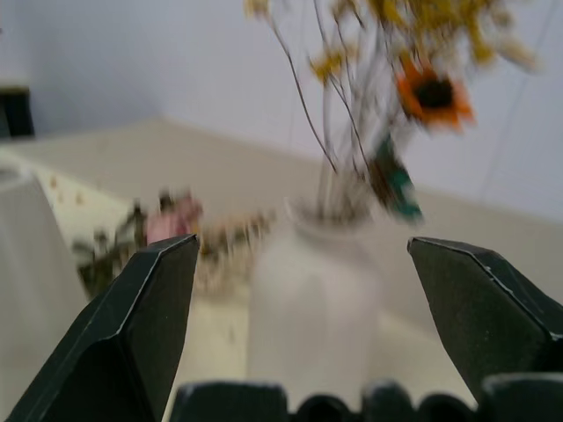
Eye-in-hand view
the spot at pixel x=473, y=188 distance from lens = 61.0 cm.
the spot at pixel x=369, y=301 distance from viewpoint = 18.8 cm.
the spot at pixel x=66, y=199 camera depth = 48.8 cm.
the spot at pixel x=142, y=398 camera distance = 6.4 cm.
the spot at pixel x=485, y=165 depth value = 58.9 cm.
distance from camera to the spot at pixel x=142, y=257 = 7.4 cm.
